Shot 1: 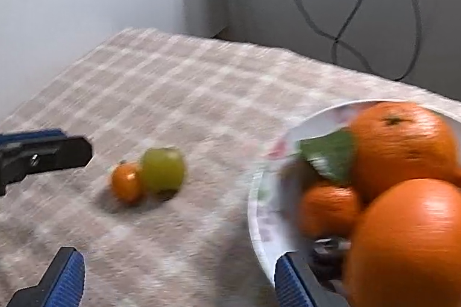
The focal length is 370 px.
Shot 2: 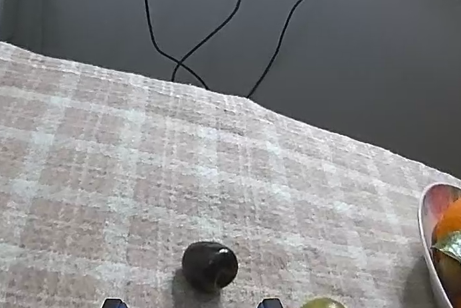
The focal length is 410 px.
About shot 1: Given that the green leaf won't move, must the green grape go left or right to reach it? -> right
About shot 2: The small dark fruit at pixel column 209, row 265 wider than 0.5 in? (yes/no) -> Yes.
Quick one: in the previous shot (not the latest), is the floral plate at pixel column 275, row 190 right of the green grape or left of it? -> right
